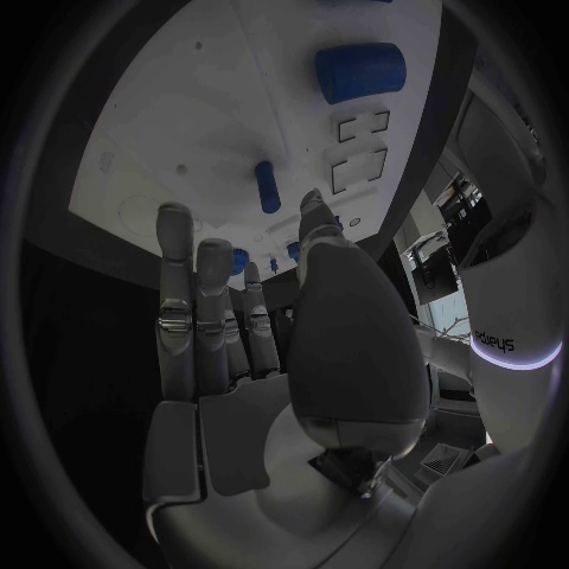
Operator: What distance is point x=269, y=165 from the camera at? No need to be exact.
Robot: 13 cm
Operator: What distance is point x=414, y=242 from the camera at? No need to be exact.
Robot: 107 cm
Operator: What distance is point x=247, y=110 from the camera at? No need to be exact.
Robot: 9 cm
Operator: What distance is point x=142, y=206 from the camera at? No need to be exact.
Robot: 12 cm
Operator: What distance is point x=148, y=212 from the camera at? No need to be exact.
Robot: 13 cm
